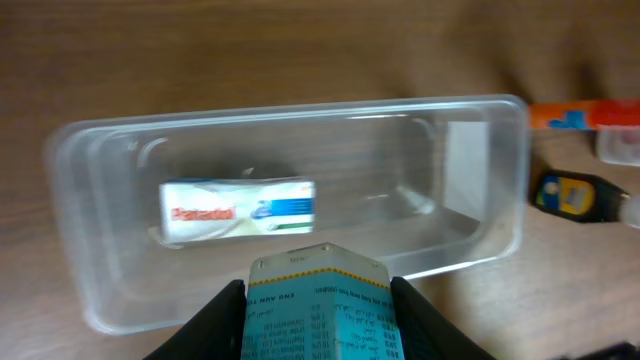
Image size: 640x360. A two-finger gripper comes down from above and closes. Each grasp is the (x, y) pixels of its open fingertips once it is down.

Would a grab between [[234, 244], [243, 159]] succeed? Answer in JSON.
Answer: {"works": true}

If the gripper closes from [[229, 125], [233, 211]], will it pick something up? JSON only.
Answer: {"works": false, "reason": "finger_hits_object"}

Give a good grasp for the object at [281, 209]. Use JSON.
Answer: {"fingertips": [[239, 164], [241, 238]]}

